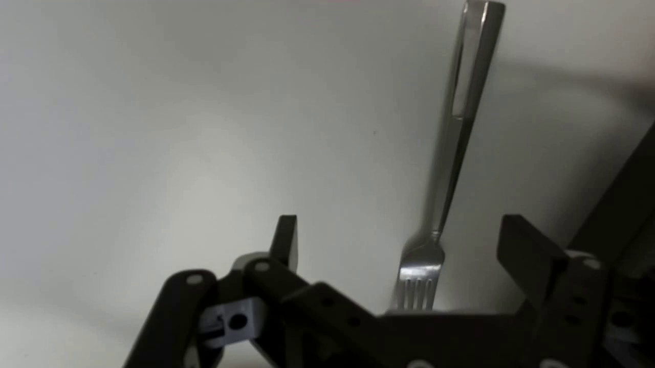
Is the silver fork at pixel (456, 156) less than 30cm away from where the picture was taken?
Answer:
Yes
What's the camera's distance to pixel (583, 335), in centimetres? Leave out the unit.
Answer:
7.8
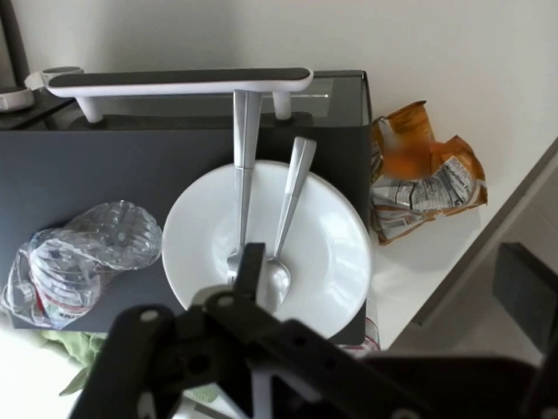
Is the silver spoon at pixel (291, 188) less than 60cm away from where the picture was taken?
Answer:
Yes
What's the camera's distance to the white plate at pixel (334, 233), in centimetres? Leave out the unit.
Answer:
32.7
